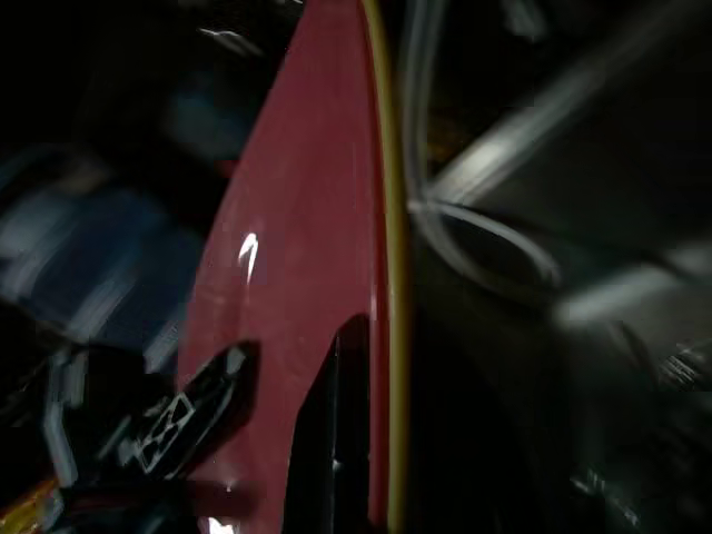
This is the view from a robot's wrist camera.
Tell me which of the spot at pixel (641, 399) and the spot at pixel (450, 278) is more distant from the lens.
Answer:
The spot at pixel (450, 278).
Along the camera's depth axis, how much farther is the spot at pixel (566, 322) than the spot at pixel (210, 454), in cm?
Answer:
25.8 cm.
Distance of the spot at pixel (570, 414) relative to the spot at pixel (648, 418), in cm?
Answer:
6.8 cm.
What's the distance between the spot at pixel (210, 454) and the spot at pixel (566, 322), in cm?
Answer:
39.0 cm.
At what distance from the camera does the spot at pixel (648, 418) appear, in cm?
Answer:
37.0 cm.
